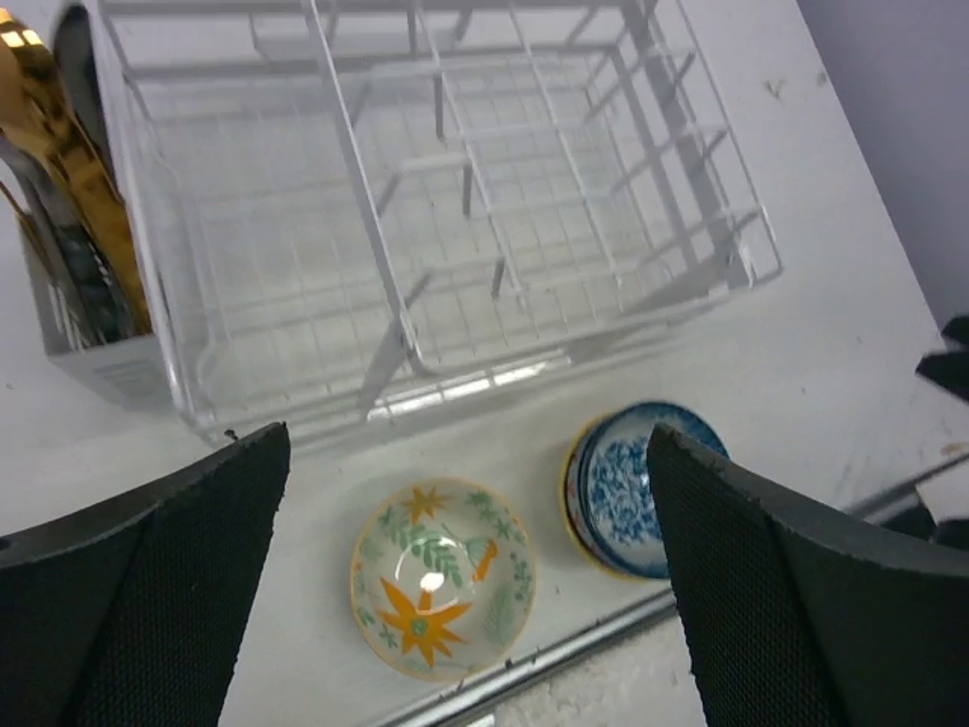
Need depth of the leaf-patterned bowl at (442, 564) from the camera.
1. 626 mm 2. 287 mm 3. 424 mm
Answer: 3. 424 mm
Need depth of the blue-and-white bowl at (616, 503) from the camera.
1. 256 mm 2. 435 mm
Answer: 2. 435 mm
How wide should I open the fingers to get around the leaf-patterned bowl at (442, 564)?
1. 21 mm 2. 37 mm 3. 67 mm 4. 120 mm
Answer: 4. 120 mm
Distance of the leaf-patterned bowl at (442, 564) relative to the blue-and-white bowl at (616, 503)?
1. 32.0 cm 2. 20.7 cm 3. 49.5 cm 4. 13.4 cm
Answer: 4. 13.4 cm
